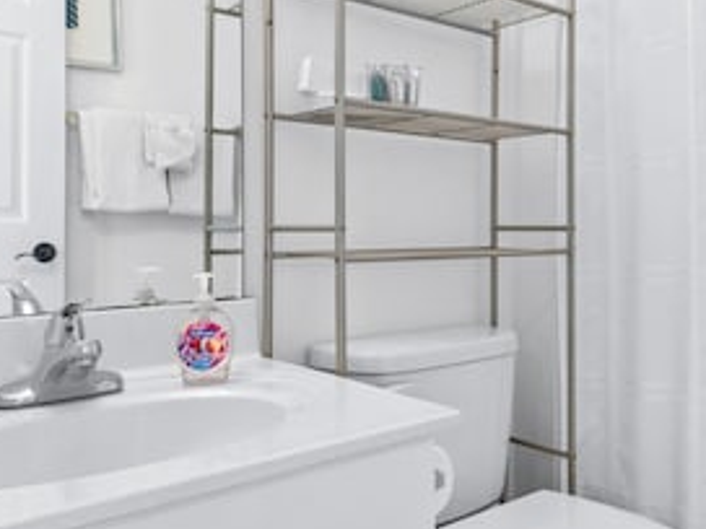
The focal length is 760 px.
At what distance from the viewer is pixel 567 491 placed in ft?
5.16

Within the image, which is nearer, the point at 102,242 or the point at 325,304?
the point at 102,242

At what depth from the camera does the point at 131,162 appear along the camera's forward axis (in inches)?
48.7

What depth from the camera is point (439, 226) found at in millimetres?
1657

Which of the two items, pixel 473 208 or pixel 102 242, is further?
pixel 473 208

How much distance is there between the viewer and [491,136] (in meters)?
1.62

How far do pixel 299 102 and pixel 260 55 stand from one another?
0.35 ft

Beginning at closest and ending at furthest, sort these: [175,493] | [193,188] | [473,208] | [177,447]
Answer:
[175,493]
[177,447]
[193,188]
[473,208]

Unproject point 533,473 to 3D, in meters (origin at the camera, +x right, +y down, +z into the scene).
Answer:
(0.43, 0.49, 1.74)

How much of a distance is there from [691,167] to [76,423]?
1097 mm

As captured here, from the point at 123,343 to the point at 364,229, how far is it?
512mm

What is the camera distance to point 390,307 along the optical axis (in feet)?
5.23

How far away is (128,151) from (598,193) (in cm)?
91

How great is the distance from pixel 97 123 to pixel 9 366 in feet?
1.20

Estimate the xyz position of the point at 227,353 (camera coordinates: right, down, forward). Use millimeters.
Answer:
(-175, 131, 1178)

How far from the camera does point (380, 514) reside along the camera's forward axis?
89 centimetres

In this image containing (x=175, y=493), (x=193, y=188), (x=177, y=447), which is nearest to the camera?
(x=175, y=493)

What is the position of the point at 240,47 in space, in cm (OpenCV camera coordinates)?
(-19, -38, 137)

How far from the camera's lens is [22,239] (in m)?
1.17

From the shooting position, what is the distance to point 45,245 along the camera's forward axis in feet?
3.90

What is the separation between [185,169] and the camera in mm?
1306

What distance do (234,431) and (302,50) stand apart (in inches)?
28.9

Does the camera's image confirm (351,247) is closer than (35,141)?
No
